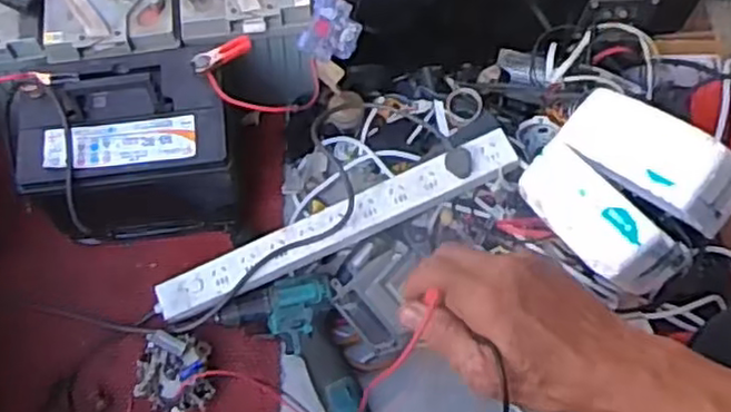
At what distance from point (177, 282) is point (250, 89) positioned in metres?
0.278

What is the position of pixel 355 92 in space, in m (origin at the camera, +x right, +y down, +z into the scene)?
(-0.017, -0.160, 1.086)

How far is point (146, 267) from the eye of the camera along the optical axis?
996mm

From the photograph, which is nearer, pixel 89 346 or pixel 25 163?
pixel 25 163

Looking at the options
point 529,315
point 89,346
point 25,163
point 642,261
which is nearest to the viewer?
point 529,315

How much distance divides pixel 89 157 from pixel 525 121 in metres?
0.555

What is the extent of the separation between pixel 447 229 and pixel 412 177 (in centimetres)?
10.7

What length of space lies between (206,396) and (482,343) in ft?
1.804

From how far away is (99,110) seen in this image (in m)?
0.892

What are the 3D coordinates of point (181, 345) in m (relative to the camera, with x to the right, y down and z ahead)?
(-0.231, 0.175, 0.930)

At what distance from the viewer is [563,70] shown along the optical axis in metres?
1.008

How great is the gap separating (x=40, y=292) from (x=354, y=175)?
45.8 cm

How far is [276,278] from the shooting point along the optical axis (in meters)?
0.974

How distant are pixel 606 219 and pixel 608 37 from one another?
0.347m

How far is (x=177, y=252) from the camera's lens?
1009 millimetres

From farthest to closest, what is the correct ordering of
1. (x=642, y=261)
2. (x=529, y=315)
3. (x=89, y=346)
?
(x=89, y=346) > (x=642, y=261) > (x=529, y=315)

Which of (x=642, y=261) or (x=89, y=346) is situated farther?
(x=89, y=346)

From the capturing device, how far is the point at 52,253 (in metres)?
1.015

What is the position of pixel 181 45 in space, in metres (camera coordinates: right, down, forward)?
(-0.231, -0.202, 0.937)

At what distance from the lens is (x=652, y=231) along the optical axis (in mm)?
723

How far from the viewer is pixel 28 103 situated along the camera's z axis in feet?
2.897

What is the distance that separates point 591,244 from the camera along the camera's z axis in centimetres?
74.7
